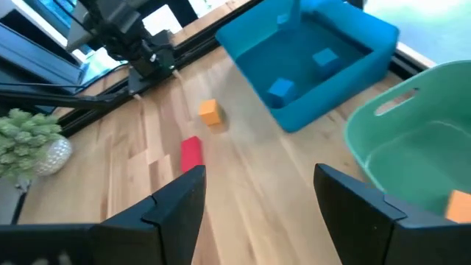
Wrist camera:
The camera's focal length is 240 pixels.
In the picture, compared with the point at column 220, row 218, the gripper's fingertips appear higher.
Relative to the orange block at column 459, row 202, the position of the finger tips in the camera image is higher.
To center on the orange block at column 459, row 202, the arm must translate right.
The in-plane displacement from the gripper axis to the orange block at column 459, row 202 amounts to 18.7 centimeters right and 7.7 centimeters down.
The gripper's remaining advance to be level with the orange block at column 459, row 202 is 8.2 centimeters.
